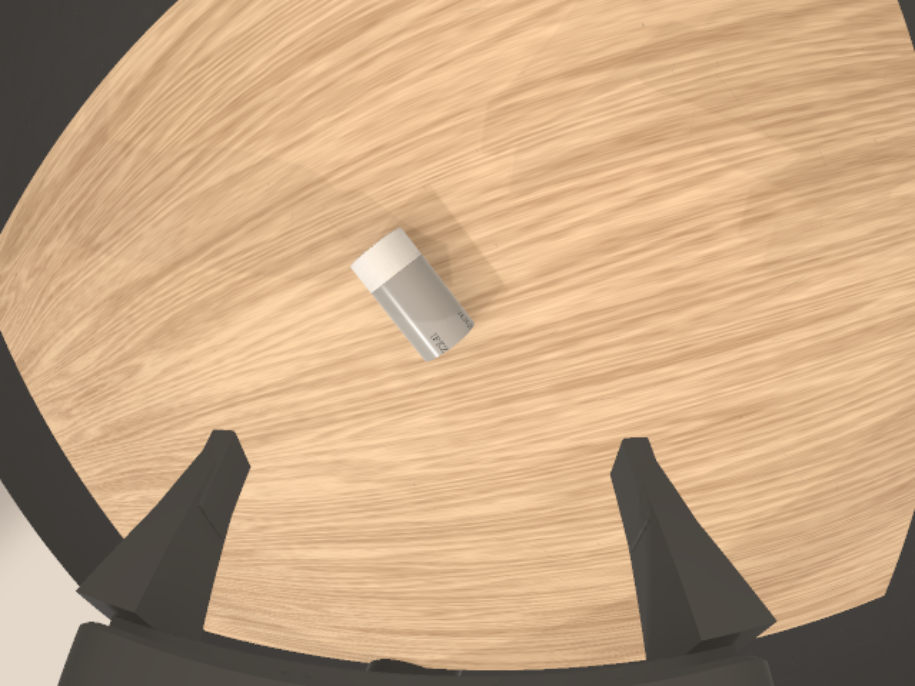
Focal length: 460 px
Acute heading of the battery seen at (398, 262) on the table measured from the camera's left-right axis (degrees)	52
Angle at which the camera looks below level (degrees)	62
